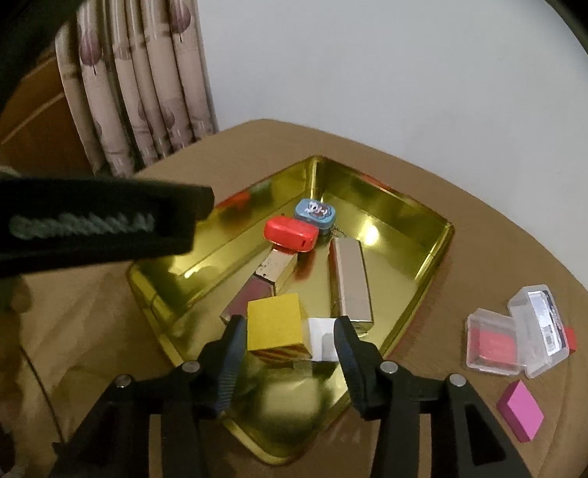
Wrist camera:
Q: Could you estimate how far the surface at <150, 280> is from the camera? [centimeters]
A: 17.6 centimeters
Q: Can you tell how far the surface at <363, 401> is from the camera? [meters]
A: 0.062 meters
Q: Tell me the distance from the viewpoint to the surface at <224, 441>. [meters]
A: 0.115 meters
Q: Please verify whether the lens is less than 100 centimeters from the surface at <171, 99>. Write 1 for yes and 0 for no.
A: 1
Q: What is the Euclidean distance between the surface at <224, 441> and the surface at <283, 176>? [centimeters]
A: 24.2 centimeters
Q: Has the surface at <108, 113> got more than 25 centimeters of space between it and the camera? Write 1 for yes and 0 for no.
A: 1
